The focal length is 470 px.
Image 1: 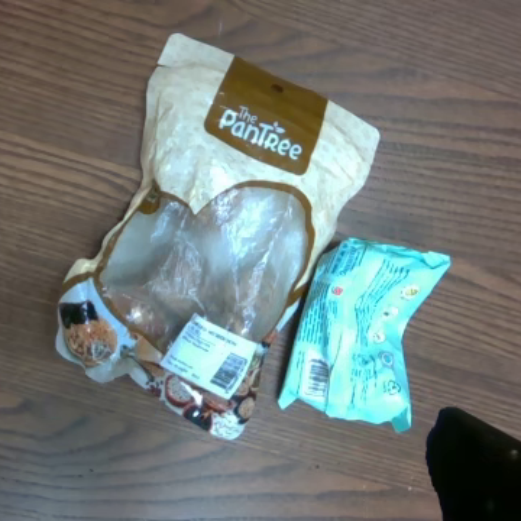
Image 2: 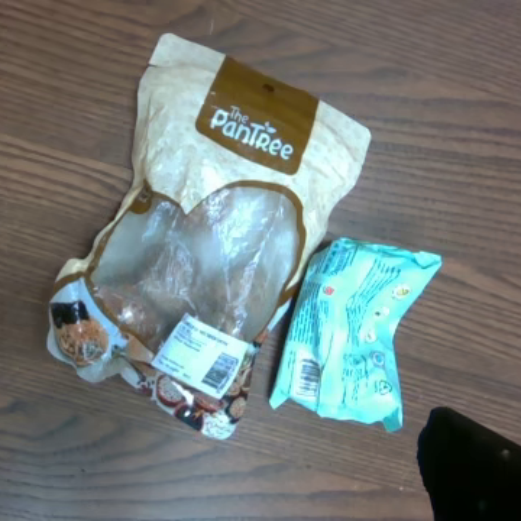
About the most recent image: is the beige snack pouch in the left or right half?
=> left
